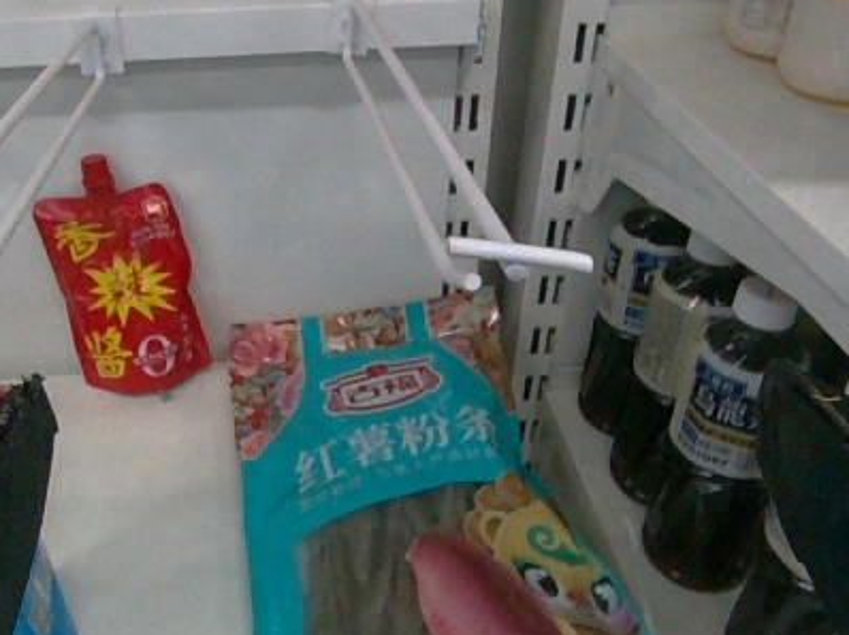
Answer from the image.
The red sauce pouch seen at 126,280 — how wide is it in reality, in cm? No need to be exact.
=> My estimate is 9 cm.
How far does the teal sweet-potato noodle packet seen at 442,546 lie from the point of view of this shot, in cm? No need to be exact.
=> 44 cm or so.
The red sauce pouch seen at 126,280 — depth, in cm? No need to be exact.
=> I'd say 59 cm.
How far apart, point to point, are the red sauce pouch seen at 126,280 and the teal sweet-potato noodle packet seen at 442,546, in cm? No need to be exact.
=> I get 27 cm.
